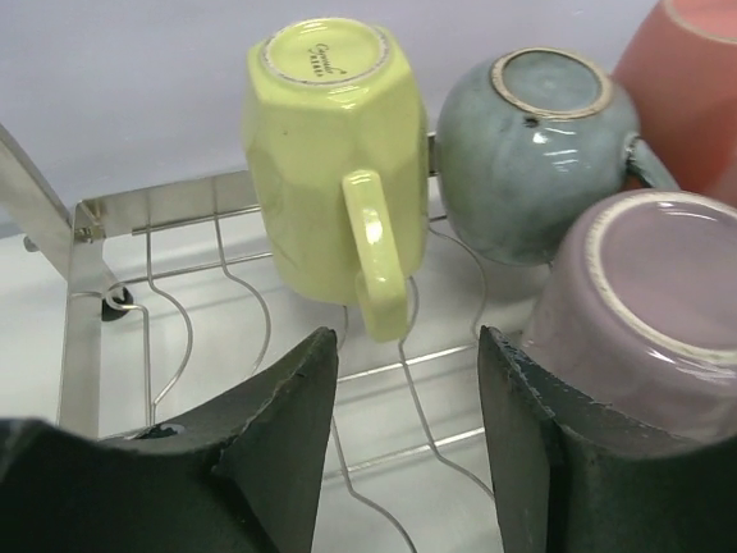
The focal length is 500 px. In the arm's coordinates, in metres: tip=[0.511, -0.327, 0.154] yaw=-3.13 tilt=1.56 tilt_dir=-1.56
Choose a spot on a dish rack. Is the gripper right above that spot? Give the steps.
Dish rack: pixel (407, 503)
Spot straight below the gripper: (399, 477)
Gap right in the image: about 0.004 m
Gap up in the image: about -0.013 m
Image right, in the arm's axes = (cos(yaw), sin(yaw)) = (cos(-3.13), sin(-3.13)) = (-1.000, -0.012)
Image up, in the arm's axes = (-sin(yaw), cos(yaw)) = (0.012, -1.000)
Move = gap right * image right + gap up * image up = 0.004 * (-1.000, -0.012) + (-0.013) * (0.012, -1.000) = (-0.004, 0.013) m
New position = tip + move = (0.511, -0.327) + (-0.004, 0.013) = (0.507, -0.314) m
Distance to move = sqrt((-0.004)^2 + 0.013^2) = 0.014 m
Lined up (within 0.02 m)? 0.014 < 0.02, so yes
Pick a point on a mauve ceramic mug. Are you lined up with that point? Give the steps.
Mauve ceramic mug: pixel (674, 314)
Spot straight below the gripper: (399, 477)
Gap right in the image: about 0.081 m
Gap up in the image: about 0.009 m
Image right, in the arm's axes = (cos(yaw), sin(yaw)) = (cos(-3.13), sin(-3.13)) = (-1.000, -0.012)
Image up, in the arm's axes = (-sin(yaw), cos(yaw)) = (0.012, -1.000)
Move = gap right * image right + gap up * image up = 0.081 * (-1.000, -0.012) + 0.009 * (0.012, -1.000) = (-0.081, -0.010) m
New position = tip + move = (0.511, -0.327) + (-0.081, -0.010) = (0.430, -0.337) m
Distance to move = sqrt((-0.081)^2 + (-0.010)^2) = 0.082 m
Lined up (within 0.02 m)? 0.082 >= 0.02, so no
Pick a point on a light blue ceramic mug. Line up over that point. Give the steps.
Light blue ceramic mug: pixel (539, 141)
Spot straight below the gripper: (399, 477)
Gap right in the image: about 0.051 m
Gap up in the image: about 0.094 m
Image right, in the arm's axes = (cos(yaw), sin(yaw)) = (cos(-3.13), sin(-3.13)) = (-1.000, -0.012)
Image up, in the arm's axes = (-sin(yaw), cos(yaw)) = (0.012, -1.000)
Move = gap right * image right + gap up * image up = 0.051 * (-1.000, -0.012) + 0.094 * (0.012, -1.000) = (-0.050, -0.095) m
New position = tip + move = (0.511, -0.327) + (-0.050, -0.095) = (0.461, -0.422) m
Distance to move = sqrt((-0.050)^2 + (-0.095)^2) = 0.107 m
Lined up before the move (within 0.02 m)? 0.107 >= 0.02, so no
